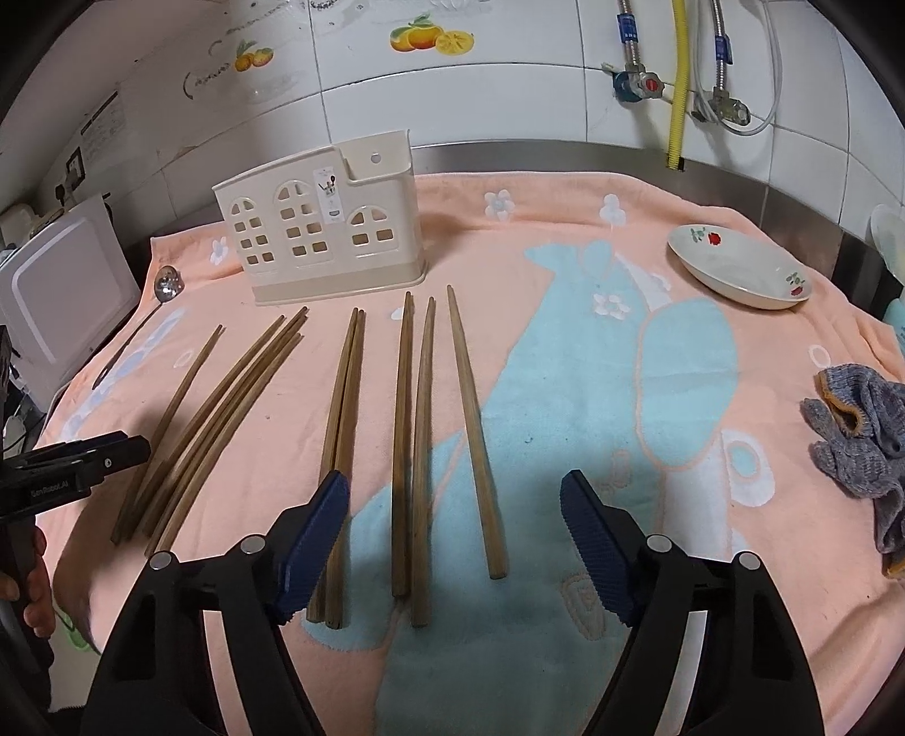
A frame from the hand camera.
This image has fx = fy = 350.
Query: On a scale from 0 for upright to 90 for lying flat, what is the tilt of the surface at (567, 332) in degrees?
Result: Approx. 90 deg.
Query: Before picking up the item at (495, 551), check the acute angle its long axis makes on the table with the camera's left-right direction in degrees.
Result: Approx. 85 deg.
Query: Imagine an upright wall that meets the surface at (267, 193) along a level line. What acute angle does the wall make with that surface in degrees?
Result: Approx. 2 deg.
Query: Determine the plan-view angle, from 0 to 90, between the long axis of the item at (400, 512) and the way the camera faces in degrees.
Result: Approx. 2 deg.
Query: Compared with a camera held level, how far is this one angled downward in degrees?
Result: Approx. 41 deg.
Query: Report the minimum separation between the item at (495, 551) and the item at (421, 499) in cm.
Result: Approx. 1 centimetre.
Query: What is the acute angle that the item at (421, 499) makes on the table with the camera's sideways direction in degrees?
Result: Approx. 90 deg.
